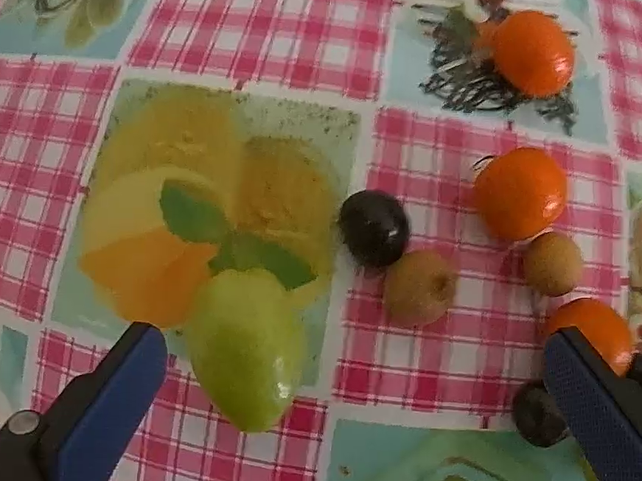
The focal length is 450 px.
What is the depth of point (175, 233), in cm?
17.0
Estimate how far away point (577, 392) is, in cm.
8.5
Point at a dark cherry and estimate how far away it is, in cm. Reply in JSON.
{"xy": [373, 222], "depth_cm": 15.3}
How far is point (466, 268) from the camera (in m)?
0.174
